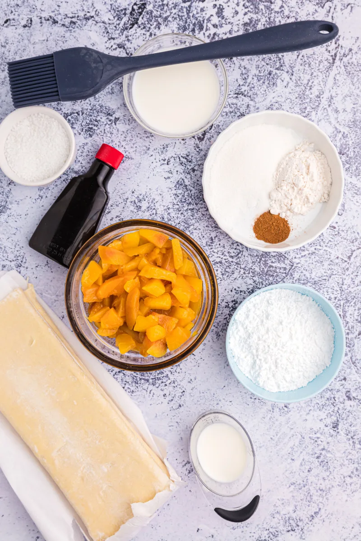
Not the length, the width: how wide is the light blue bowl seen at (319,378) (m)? 0.107
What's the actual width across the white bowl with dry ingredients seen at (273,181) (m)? 0.127
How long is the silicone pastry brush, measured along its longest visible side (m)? 0.281
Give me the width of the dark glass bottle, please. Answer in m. 0.043
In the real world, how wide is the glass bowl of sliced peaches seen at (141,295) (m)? 0.126
